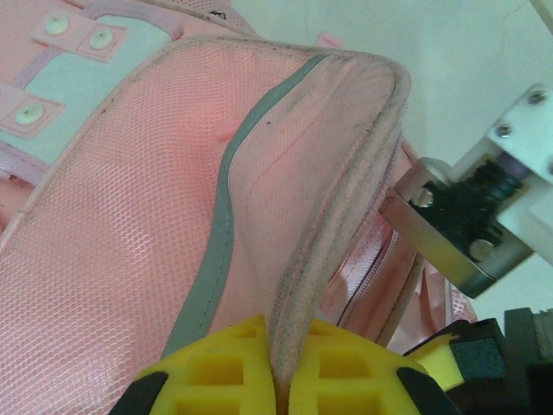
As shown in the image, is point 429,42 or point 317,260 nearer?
point 317,260

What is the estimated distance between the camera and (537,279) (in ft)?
1.107

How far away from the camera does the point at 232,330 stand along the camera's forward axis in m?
0.081

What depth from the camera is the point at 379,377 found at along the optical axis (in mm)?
61

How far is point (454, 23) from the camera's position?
16.45 inches

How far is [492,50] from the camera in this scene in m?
0.418

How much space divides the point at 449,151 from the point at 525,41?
0.740 ft

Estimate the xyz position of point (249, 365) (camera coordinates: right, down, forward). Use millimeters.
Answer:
(-5, 31, 66)

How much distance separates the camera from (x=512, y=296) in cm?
32.6

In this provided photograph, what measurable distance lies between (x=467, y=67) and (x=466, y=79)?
0.018 m

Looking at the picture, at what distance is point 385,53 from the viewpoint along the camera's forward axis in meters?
0.378

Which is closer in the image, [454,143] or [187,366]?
[187,366]

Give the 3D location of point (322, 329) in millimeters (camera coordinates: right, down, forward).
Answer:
(11, 29, 81)

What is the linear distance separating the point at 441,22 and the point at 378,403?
47.8cm

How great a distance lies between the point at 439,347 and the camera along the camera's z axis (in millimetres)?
134

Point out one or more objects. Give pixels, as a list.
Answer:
- grey metal block [441,233]
